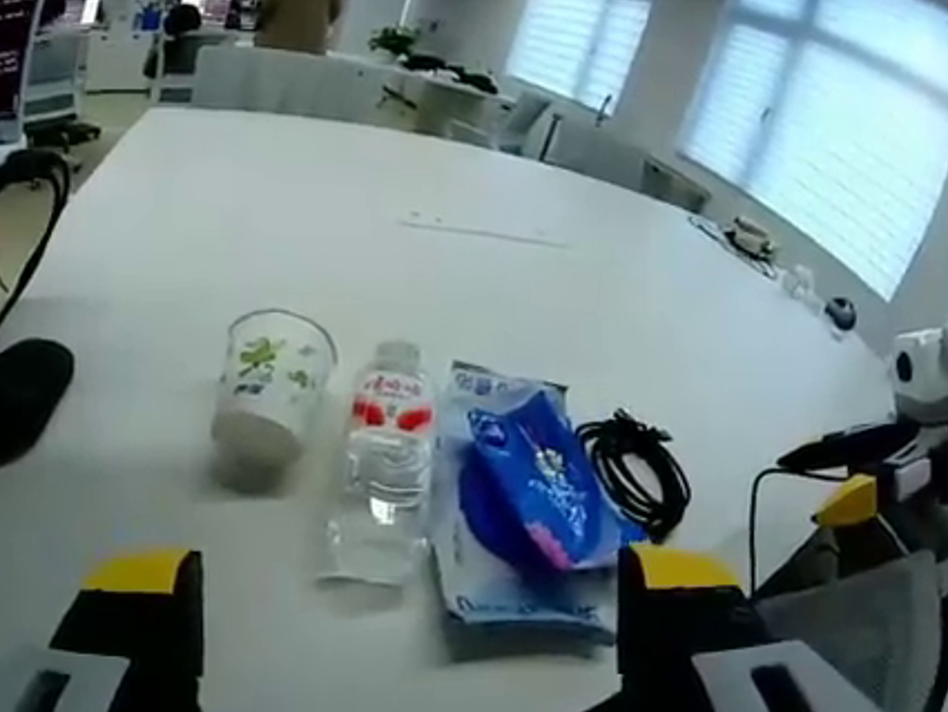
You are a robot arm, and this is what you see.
What is the depth value of the black mouse at <18, 387>? In millimeters, please. Write numbers in words.
two hundred nineteen millimetres
Not the length, the width: how wide is the white paper cup at <279, 358>? In millimeters, please. Write numbers in words.
fifty-six millimetres
How far back from the lens is the white paper cup at <279, 358>? In millimeters, please. Write numbers in words.
two hundred sixty millimetres
